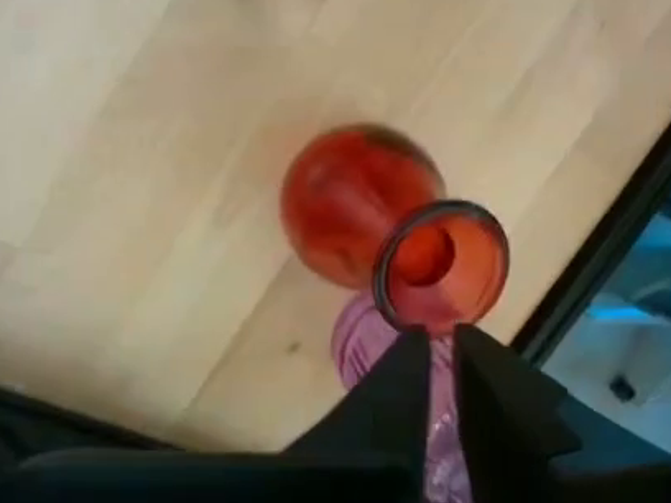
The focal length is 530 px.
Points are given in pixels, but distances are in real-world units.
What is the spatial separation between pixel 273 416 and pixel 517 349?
144mm

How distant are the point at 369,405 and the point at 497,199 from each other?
0.725ft

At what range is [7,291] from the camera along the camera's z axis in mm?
226

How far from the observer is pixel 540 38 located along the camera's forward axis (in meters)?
0.245

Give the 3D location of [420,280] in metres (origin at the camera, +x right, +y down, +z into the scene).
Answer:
(0.030, 0.010, 0.185)

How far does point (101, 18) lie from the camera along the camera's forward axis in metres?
0.202

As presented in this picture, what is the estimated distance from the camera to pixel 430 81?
0.783 ft

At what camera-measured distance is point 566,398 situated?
7.0 cm

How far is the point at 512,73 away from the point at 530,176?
5.4cm

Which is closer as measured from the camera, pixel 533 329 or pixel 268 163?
pixel 268 163

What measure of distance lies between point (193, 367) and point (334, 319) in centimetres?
7.0

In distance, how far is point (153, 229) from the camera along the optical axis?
23.1 cm

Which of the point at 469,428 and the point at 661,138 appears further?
the point at 661,138

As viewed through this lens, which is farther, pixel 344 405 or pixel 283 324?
pixel 283 324

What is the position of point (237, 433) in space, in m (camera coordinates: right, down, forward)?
(-0.049, 0.092, 0.275)

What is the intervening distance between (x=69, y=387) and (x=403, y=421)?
8.78 inches

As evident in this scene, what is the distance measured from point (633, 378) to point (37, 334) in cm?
162.4

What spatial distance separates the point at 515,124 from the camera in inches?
10.11

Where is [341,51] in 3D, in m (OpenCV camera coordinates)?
(0.003, -0.084, 0.225)

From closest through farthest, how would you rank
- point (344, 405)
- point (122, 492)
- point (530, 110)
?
1. point (122, 492)
2. point (344, 405)
3. point (530, 110)

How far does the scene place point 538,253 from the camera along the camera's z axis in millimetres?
288

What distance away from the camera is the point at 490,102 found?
0.250 m

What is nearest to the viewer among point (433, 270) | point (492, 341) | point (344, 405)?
point (344, 405)
